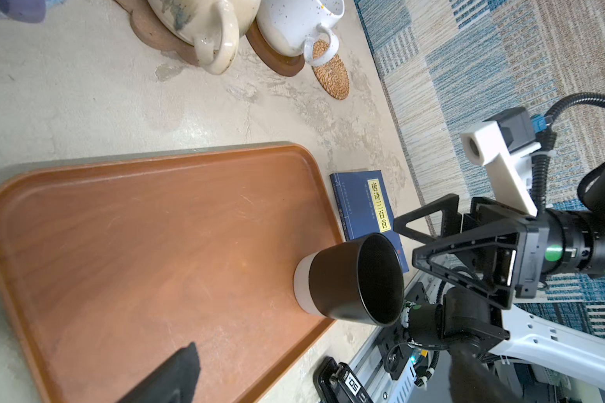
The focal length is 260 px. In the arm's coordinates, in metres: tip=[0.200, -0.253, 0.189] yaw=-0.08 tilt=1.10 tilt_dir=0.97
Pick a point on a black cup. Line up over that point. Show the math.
Black cup: pixel (346, 278)
Where the gripper would land: (163, 352)
Offset right in the image ≈ 0.117 m
Offset up in the image ≈ 0.057 m
Image right, in the arm's axes = (cos(yaw), sin(yaw)) = (cos(-0.08), sin(-0.08)) = (0.997, -0.080)
Image up, in the arm's axes = (-sin(yaw), cos(yaw)) = (0.080, 0.997)
Move = offset right × image right + offset up × image up = 0.117 × (0.997, -0.080) + 0.057 × (0.080, 0.997) = (0.121, 0.047) m
New position = tip + move = (0.200, -0.253) + (0.121, 0.047) = (0.321, -0.206) m
Length of the move = √(0.121² + 0.047²) = 0.130 m
Lined up to begin with (within 0.02 m)? 0.130 ≥ 0.02, so no
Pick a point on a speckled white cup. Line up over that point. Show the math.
Speckled white cup: pixel (297, 13)
Where the gripper would land: (163, 352)
Offset right in the image ≈ 0.046 m
Offset up in the image ≈ 0.349 m
Image right, in the arm's axes = (cos(yaw), sin(yaw)) = (cos(-0.08), sin(-0.08)) = (0.997, -0.080)
Image up, in the arm's axes = (-sin(yaw), cos(yaw)) = (0.080, 0.997)
Move = offset right × image right + offset up × image up = 0.046 × (0.997, -0.080) + 0.349 × (0.080, 0.997) = (0.074, 0.344) m
New position = tip + move = (0.200, -0.253) + (0.074, 0.344) = (0.274, 0.091) m
Length of the move = √(0.074² + 0.344²) = 0.352 m
Lined up to begin with (within 0.02 m)? 0.352 ≥ 0.02, so no
